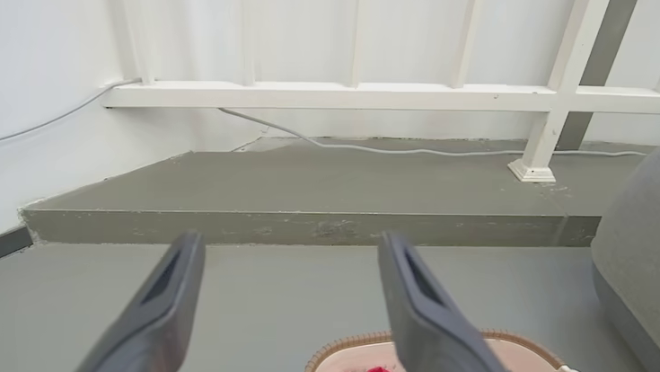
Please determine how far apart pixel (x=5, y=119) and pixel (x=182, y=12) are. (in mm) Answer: 379 millimeters
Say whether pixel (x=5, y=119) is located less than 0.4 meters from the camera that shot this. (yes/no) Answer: no
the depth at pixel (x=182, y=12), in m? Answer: 0.845 meters
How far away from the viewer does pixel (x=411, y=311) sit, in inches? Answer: 3.4 inches
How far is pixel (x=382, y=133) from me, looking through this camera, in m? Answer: 1.119 meters
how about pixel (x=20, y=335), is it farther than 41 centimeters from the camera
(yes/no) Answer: yes
